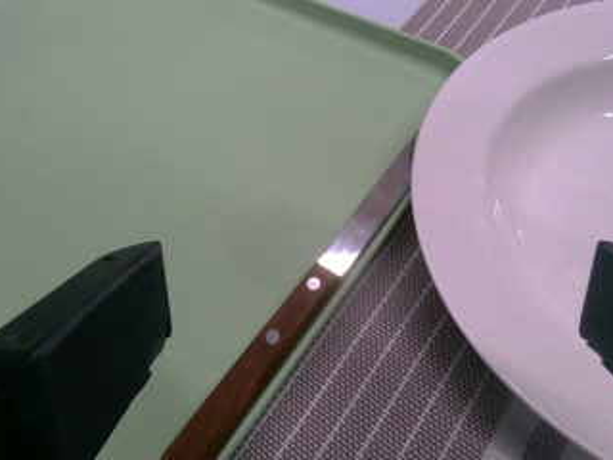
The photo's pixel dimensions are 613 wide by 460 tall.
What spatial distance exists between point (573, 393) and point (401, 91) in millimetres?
170

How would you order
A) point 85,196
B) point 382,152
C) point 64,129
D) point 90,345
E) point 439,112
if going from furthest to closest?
point 64,129
point 85,196
point 382,152
point 439,112
point 90,345

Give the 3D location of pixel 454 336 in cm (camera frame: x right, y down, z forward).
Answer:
(6.3, 4.5, 17.2)

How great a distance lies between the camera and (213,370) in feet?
0.598

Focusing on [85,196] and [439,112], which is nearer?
[439,112]

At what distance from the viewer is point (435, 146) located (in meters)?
0.175

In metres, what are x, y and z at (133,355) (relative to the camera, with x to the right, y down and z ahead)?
(-0.031, 0.023, 0.078)

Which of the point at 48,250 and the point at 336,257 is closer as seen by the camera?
the point at 336,257

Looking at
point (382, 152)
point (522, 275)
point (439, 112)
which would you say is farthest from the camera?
point (382, 152)

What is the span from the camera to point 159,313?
0.087m

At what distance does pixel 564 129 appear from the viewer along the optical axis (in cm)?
19.2

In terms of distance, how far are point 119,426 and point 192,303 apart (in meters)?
0.057

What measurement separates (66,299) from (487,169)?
0.160 metres

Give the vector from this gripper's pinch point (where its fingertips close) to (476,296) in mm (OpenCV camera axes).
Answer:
(45, 18, 36)

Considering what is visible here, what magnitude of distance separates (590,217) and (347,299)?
0.114m

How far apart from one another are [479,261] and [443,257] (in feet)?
0.047

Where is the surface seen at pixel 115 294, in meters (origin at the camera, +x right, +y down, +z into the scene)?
(-0.032, 0.011, 0.073)

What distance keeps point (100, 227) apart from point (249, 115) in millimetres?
101

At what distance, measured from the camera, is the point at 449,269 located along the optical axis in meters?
0.152

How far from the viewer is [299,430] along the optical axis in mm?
167

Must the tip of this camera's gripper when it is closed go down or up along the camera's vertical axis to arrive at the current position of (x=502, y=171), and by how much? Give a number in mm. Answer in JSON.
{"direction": "up", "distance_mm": 33}

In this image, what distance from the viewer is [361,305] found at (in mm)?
184

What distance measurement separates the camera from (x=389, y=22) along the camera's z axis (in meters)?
0.260

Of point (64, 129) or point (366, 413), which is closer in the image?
point (366, 413)

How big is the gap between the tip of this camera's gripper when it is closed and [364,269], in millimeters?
81

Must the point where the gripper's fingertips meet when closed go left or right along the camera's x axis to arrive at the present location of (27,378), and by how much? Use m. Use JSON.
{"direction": "left", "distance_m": 0.053}

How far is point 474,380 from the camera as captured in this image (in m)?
0.163
